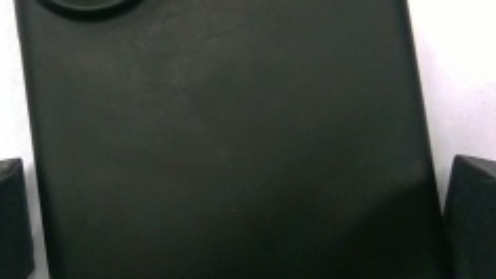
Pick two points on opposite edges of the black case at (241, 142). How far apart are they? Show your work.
Actual span ~ 7.8 cm
Opposite edges: (38, 168), (424, 119)
Span in pixels = sqrt((424 - 38)**2 + (168 - 119)**2) = 389 px
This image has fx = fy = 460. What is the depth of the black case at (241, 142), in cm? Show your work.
Depth = focal length * actual span / span in pixels = 460 * 7.8 / 389 = 9.2 cm
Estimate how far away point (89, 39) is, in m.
0.093
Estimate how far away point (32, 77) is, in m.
0.094
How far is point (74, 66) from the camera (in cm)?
9.3
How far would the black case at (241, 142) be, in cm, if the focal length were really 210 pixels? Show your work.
Depth = focal length * actual span / span in pixels = 210 * 7.8 / 389 = 4.2 cm
